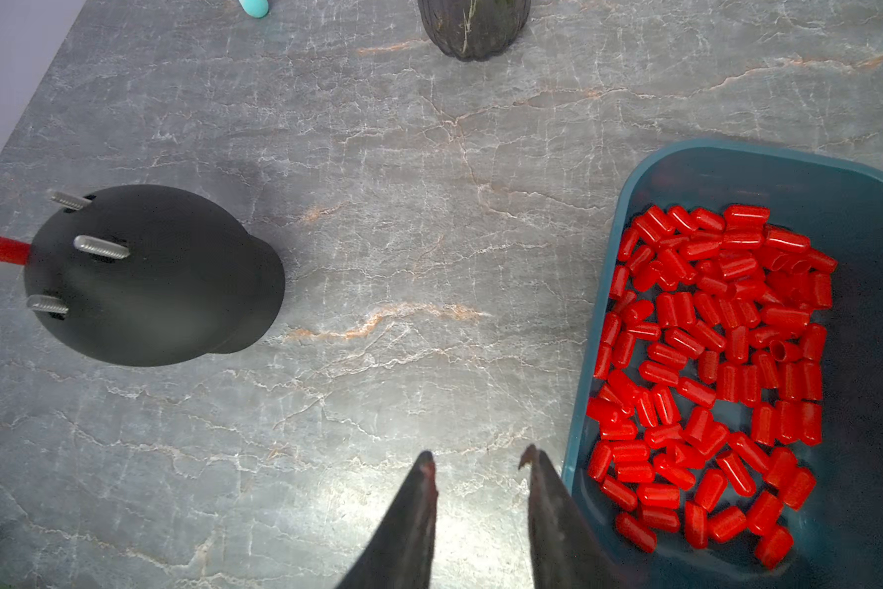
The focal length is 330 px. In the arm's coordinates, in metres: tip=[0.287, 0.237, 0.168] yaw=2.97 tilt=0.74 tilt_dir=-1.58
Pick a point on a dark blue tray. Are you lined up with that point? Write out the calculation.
Dark blue tray: pixel (722, 148)
Spot straight below the gripper: (511, 418)
Offset right in the picture ≈ 0.131 m
Offset up in the picture ≈ 0.148 m
Picture right, in the arm's axes = (cos(yaw), sin(yaw)) = (cos(2.97), sin(2.97)) = (-0.985, 0.171)
Picture up, in the arm's axes = (-sin(yaw), cos(yaw)) = (-0.171, -0.985)
Move = offset right · picture right + offset up · picture up = 0.131 · (-0.985, 0.171) + 0.148 · (-0.171, -0.985) = (-0.154, -0.123) m
Target = tip + move = (0.287, 0.237) + (-0.154, -0.123) = (0.133, 0.114) m
Distance to move = √((-0.154)² + (-0.123)²) = 0.197 m
Lined up (within 0.02 m)? 0.197 ≥ 0.02, so no
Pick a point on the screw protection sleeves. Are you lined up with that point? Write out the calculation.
Screw protection sleeves: pixel (711, 364)
Spot straight below the gripper: (511, 418)
Offset right in the picture ≈ 0.133 m
Offset up in the picture ≈ 0.035 m
Picture right, in the arm's axes = (cos(yaw), sin(yaw)) = (cos(2.97), sin(2.97)) = (-0.985, 0.171)
Picture up, in the arm's axes = (-sin(yaw), cos(yaw)) = (-0.171, -0.985)
Move = offset right · picture right + offset up · picture up = 0.133 · (-0.985, 0.171) + 0.035 · (-0.171, -0.985) = (-0.137, -0.012) m
Target = tip + move = (0.287, 0.237) + (-0.137, -0.012) = (0.150, 0.225) m
Distance to move = √((-0.137)² + (-0.012)²) = 0.138 m
Lined up (within 0.02 m)? 0.138 ≥ 0.02, so no
